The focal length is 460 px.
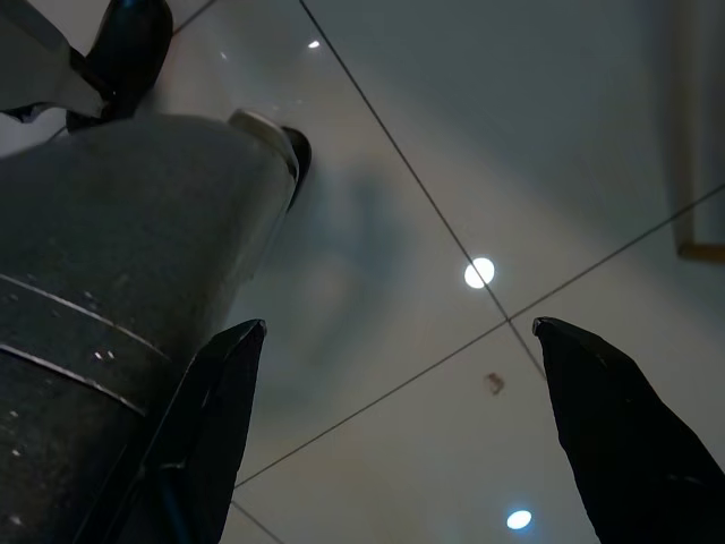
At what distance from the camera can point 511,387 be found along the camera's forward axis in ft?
2.284

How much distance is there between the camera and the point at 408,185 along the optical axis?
592 millimetres

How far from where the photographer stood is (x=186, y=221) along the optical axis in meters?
0.124

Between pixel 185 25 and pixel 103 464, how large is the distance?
0.579 m

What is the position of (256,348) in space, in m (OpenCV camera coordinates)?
(-0.022, 0.017, 0.095)

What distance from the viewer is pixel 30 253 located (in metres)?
0.091

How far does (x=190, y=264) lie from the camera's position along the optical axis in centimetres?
11.4

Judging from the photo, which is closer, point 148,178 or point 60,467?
point 60,467

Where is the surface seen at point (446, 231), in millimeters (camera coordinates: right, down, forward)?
(115, -48, 614)

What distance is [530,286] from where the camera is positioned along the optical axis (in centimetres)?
65.4

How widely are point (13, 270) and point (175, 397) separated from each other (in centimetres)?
4.3

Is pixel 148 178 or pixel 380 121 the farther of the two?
pixel 380 121

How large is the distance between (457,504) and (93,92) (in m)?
0.812

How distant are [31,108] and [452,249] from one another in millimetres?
490

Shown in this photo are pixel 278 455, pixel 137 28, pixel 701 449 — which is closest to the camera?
pixel 701 449

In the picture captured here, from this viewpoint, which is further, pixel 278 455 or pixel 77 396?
pixel 278 455

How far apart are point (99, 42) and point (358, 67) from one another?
0.292 m

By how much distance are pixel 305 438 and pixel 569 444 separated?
67.7cm

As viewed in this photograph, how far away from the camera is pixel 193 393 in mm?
74

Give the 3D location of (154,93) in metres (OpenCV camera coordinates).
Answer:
(-0.249, -0.209, 0.548)

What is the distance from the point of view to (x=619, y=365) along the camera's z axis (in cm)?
8.3

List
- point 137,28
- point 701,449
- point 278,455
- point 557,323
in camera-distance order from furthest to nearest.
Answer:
point 278,455
point 137,28
point 557,323
point 701,449

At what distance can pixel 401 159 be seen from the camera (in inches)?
22.94
